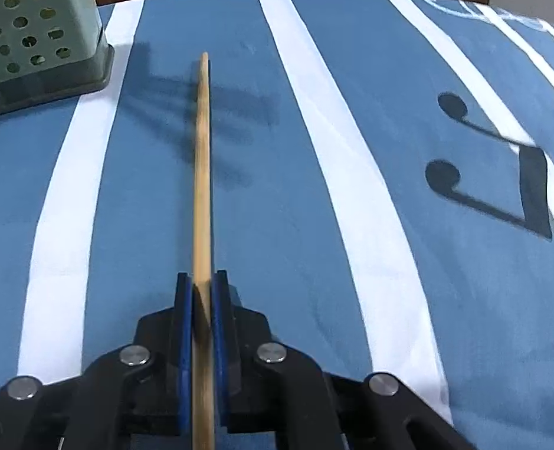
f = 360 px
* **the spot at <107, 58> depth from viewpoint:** 207mm
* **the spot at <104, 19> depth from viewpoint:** 250mm
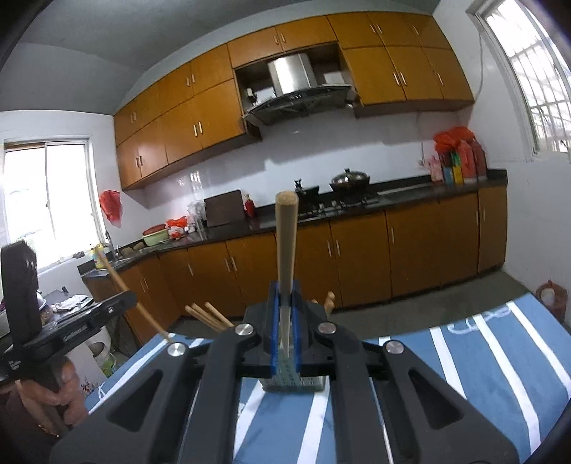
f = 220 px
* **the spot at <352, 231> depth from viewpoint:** 1392mm
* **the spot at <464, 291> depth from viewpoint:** 1227mm
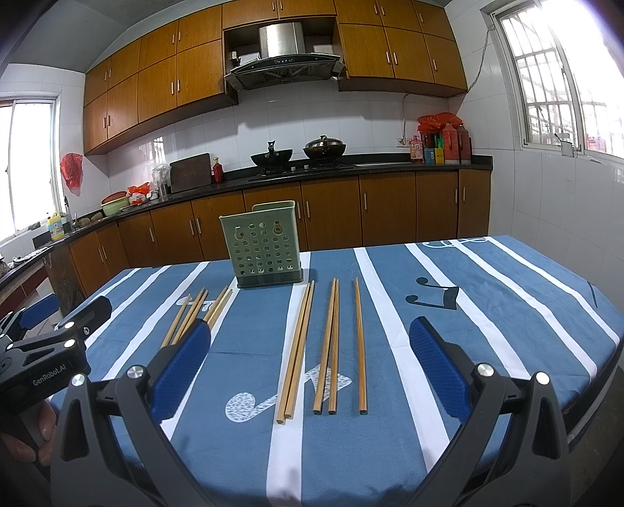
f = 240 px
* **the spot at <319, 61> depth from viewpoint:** 1290mm
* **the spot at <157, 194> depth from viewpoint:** 1886mm
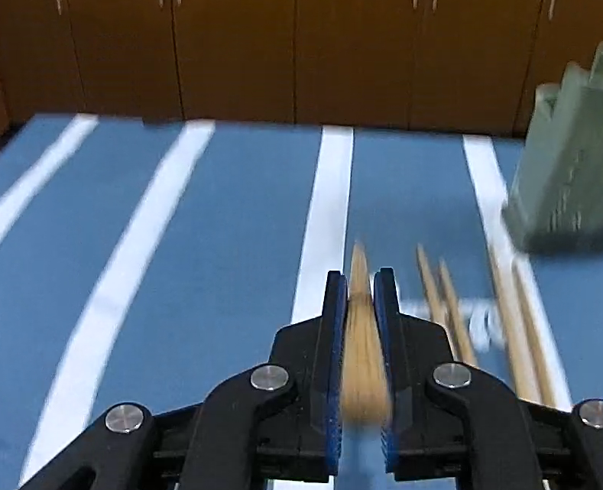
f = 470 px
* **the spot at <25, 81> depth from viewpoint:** 1443mm
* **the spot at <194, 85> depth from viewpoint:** 1450mm
